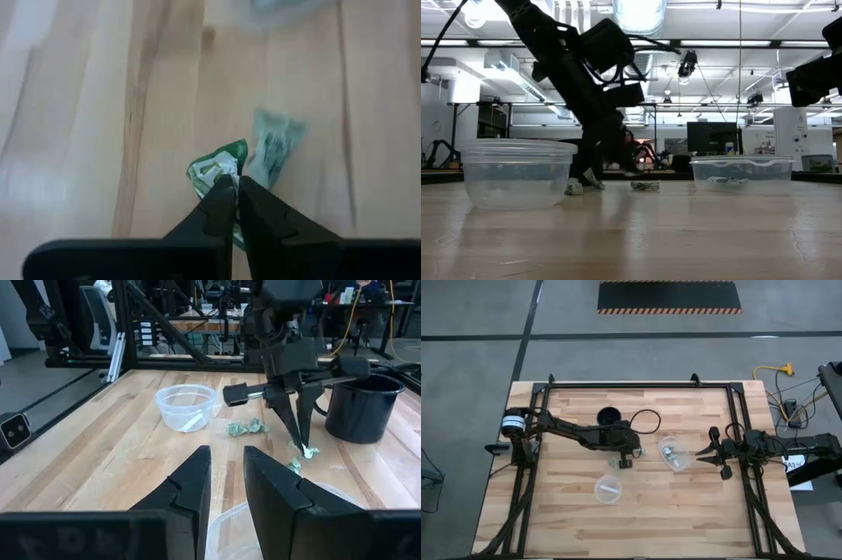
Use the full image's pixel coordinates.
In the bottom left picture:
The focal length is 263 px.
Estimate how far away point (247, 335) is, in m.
0.719
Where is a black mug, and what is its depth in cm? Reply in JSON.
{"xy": [361, 404], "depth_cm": 39.1}
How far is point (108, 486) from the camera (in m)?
0.340
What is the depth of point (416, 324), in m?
4.008
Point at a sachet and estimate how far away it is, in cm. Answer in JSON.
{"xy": [310, 452], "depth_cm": 38.0}
